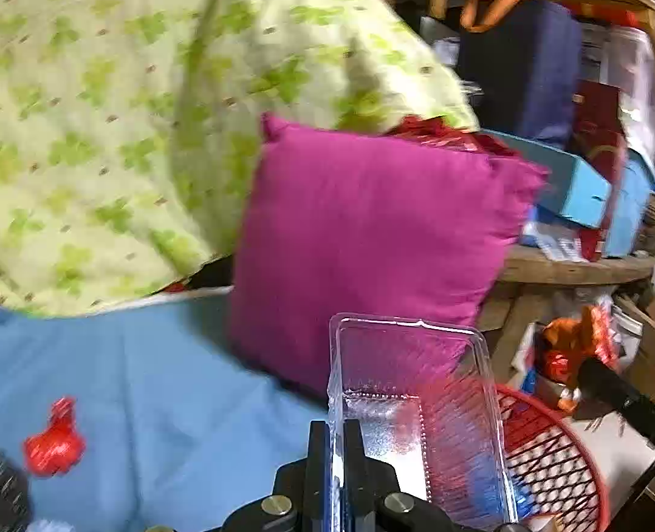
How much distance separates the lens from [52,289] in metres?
0.685

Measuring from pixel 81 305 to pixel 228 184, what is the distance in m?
0.423

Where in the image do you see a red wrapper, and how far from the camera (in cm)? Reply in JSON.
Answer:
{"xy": [52, 446], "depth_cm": 29.6}

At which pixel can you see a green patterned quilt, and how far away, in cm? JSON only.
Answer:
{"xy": [116, 118], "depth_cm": 80.8}

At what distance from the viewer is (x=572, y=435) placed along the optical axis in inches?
12.27

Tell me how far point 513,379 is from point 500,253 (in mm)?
657

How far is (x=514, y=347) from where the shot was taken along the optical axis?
653 millimetres

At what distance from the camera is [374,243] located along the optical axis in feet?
1.332

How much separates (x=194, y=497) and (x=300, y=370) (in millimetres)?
219

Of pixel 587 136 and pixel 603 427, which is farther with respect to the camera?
pixel 603 427

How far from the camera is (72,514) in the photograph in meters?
0.257

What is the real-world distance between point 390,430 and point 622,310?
6.239ft

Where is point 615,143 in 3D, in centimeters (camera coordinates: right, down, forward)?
(60.6, -29.8, 59.4)

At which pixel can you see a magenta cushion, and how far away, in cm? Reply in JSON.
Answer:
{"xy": [365, 233], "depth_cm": 41.1}

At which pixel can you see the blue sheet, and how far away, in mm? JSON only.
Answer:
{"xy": [146, 379], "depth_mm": 487}

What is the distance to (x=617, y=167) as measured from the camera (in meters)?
0.618

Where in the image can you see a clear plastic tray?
(408,397)

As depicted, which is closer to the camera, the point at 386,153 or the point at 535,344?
the point at 386,153

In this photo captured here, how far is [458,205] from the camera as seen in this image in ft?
1.213

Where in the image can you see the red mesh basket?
(553, 464)

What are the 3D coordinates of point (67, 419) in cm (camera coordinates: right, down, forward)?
(-30.6, 16.3, 32.9)

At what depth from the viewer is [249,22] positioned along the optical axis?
673 mm

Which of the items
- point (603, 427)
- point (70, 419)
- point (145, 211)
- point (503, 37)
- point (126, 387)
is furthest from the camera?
point (603, 427)
